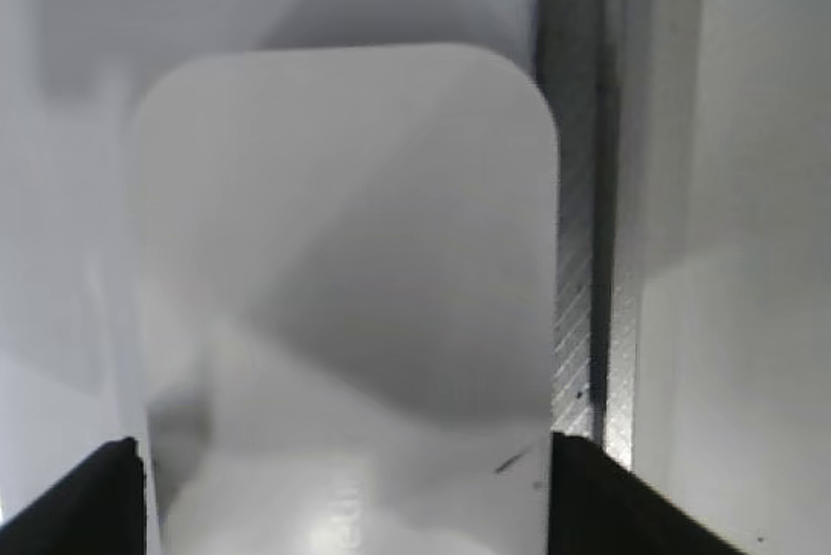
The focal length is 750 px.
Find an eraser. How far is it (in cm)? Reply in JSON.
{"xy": [342, 295], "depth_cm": 10.4}
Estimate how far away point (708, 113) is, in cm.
12.9
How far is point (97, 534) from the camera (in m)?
0.098
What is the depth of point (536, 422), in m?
0.106
